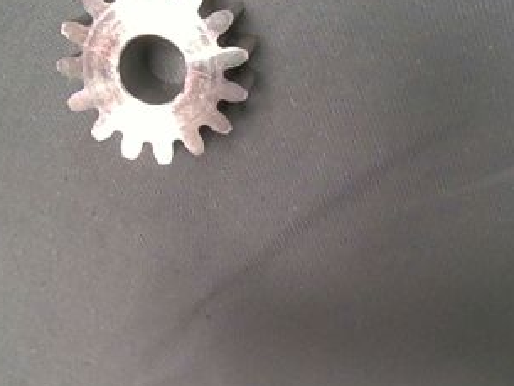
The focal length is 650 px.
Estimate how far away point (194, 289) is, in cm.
18.8
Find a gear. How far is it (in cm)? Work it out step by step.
Location: (147, 14)
Opposite edges: (96, 110), (217, 11)
Size in the image = sqrt((217 - 96)^2 + (110 - 11)^2) = 156 px
Actual size ≈ 3.4 cm
Distance from the camera = focal length * actual size / size in the image = 650 * 3.4 / 156 = 14.2 cm
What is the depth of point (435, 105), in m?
0.161
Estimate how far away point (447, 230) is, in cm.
17.6
